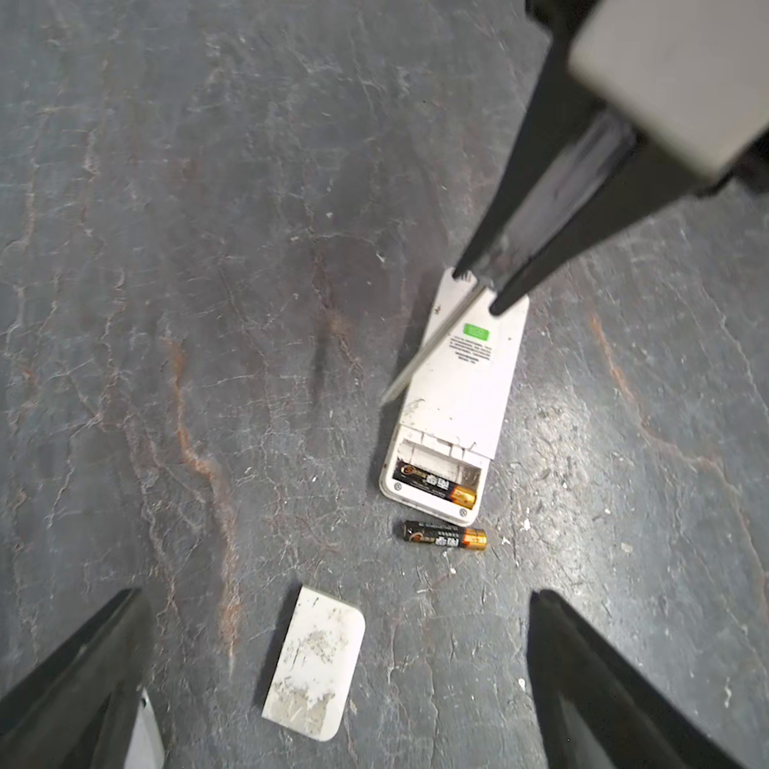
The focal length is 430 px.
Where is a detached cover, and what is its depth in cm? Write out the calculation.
Location: (316, 662)
Edge pixels: (279, 654), (352, 676)
Span in pixels = sqrt((352 - 279)**2 + (676 - 654)**2) = 76 px
Physical span ~ 3.6 cm
Distance from the camera = focal length * physical span / span in pixels = 430 * 3.6 / 76 = 20.4 cm
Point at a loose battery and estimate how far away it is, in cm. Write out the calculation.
Location: (445, 534)
Edge pixels: (402, 530), (487, 541)
Span in pixels = sqrt((487 - 402)**2 + (541 - 530)**2) = 86 px
Physical span ~ 4.5 cm
Distance from the camera = focal length * physical span / span in pixels = 430 * 4.5 / 86 = 22.5 cm
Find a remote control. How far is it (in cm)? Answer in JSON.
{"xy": [452, 393], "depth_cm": 24.5}
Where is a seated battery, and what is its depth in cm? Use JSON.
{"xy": [436, 484], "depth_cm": 23.4}
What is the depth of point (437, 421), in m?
0.239
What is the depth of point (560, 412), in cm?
26.0
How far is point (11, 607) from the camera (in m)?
0.220
